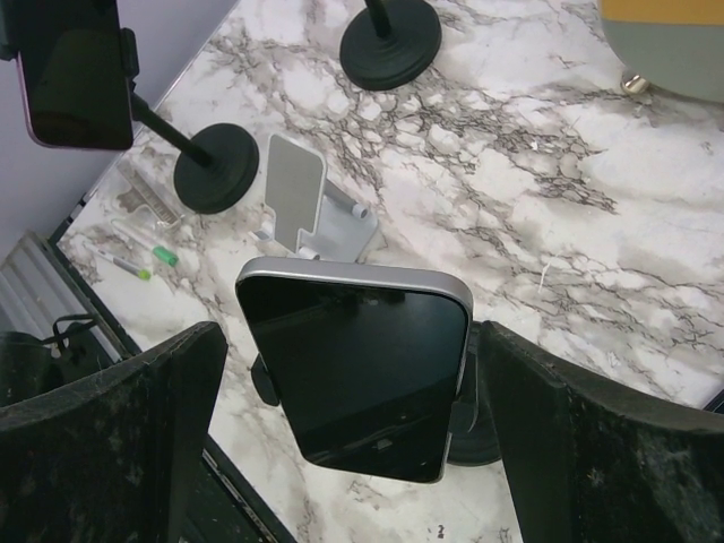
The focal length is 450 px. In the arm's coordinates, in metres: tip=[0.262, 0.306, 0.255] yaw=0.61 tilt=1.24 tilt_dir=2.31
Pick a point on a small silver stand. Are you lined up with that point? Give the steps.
Small silver stand: pixel (315, 209)
Spot straight below the gripper: (348, 332)
Gap right in the picture ≈ -0.086 m
Gap up in the picture ≈ 0.132 m
Picture right, in the arm's axes = (cos(yaw), sin(yaw)) = (cos(0.61), sin(0.61)) = (0.820, 0.573)
Picture up, in the arm's axes = (-sin(yaw), cos(yaw)) = (-0.573, 0.820)
Move = gap right * picture right + gap up * picture up = -0.086 * (0.820, 0.573) + 0.132 * (-0.573, 0.820) = (-0.146, 0.059) m
Goal = tip + move = (0.262, 0.306) + (-0.146, 0.059) = (0.116, 0.365) m
Distance to move = sqrt((-0.146)^2 + 0.059^2) = 0.157 m
Lined up (within 0.02 m)? 0.157 >= 0.02, so no
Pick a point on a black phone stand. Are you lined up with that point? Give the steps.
Black phone stand: pixel (390, 42)
Spot straight below the gripper: (348, 332)
Gap right in the picture ≈ -0.037 m, ignoring height (the point only appears right of the landing spot because of the viewpoint)
Gap up in the picture ≈ 0.352 m
Picture right, in the arm's axes = (cos(yaw), sin(yaw)) = (cos(0.61), sin(0.61)) = (0.820, 0.573)
Picture up, in the arm's axes = (-sin(yaw), cos(yaw)) = (-0.573, 0.820)
Move = gap right * picture right + gap up * picture up = -0.037 * (0.820, 0.573) + 0.352 * (-0.573, 0.820) = (-0.232, 0.267) m
Goal = tip + move = (0.262, 0.306) + (-0.232, 0.267) = (0.030, 0.573) m
Distance to move = sqrt((-0.232)^2 + 0.267^2) = 0.354 m
Lined up (within 0.02 m)? 0.354 >= 0.02, so no
